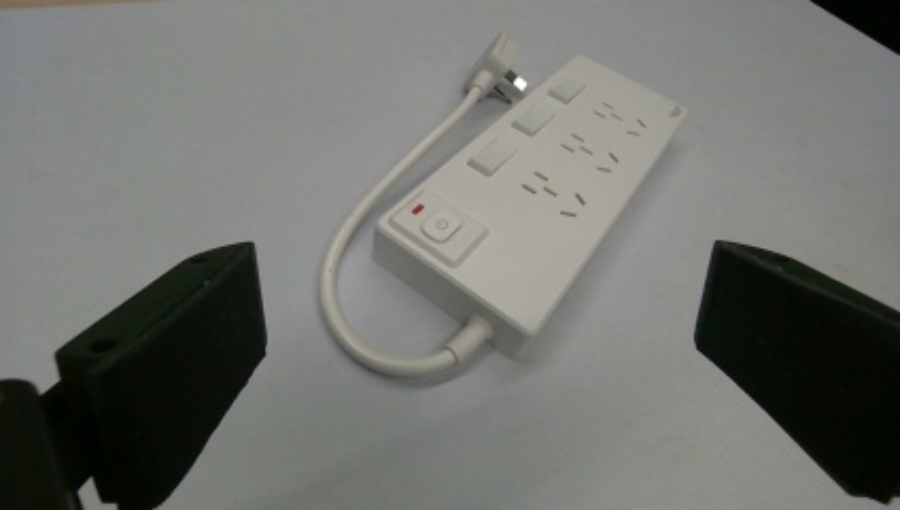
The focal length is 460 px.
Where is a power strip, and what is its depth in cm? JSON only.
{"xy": [491, 234], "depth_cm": 21.3}
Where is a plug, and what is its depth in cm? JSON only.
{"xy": [495, 79], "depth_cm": 29.6}
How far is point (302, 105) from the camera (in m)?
0.283
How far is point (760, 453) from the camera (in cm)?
19.7
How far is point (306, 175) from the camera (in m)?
0.250
